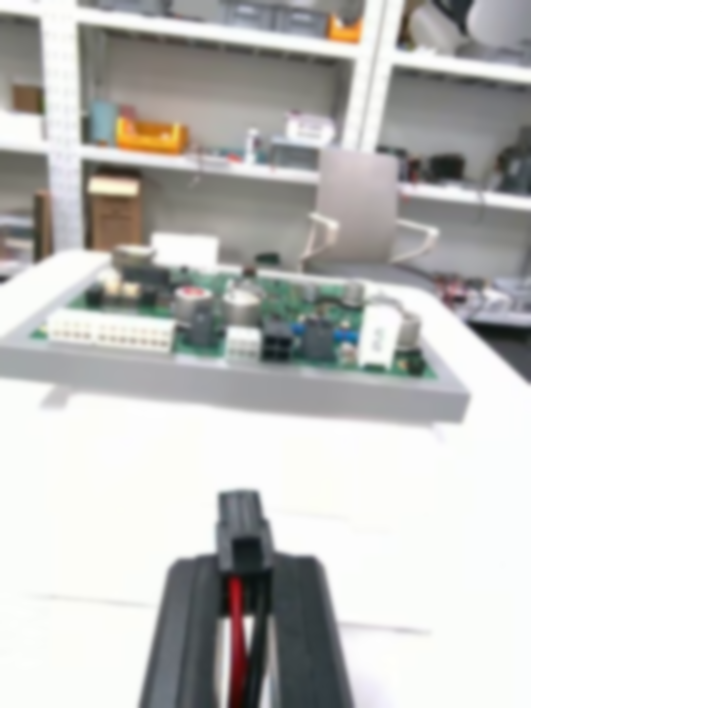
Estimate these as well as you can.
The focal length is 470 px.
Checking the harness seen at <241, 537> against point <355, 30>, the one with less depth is the harness seen at <241, 537>.
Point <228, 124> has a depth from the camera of 273 cm.
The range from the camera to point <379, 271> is 214 cm.
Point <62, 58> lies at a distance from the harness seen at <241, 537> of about 262 cm.
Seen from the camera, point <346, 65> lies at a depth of 243 cm.
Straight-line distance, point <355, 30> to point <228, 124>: 84 cm.
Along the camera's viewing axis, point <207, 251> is 252 cm out.
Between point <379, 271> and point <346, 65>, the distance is 116 cm.
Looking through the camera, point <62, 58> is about 213 cm away.
